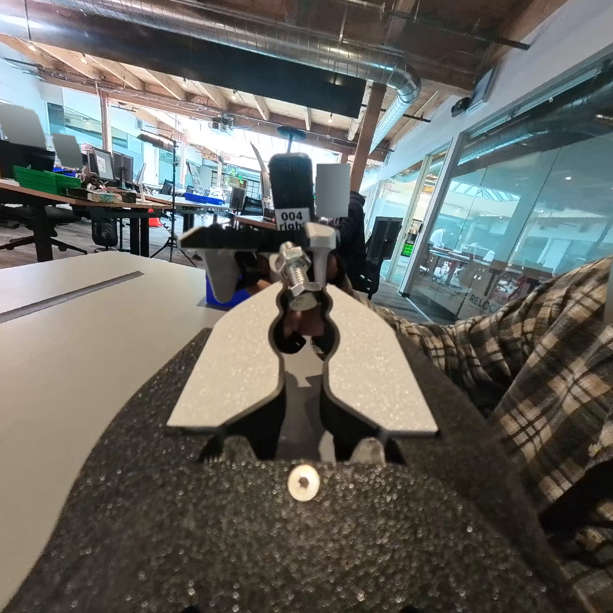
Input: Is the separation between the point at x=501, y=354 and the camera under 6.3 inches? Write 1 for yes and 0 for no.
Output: 0
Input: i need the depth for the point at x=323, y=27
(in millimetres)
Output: About 3097 millimetres
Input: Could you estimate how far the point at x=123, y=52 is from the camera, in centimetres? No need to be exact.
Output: About 365 centimetres
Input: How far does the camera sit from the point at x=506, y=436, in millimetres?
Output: About 293 millimetres
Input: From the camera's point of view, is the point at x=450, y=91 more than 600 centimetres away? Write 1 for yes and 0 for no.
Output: 0
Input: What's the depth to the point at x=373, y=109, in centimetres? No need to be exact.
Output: About 348 centimetres
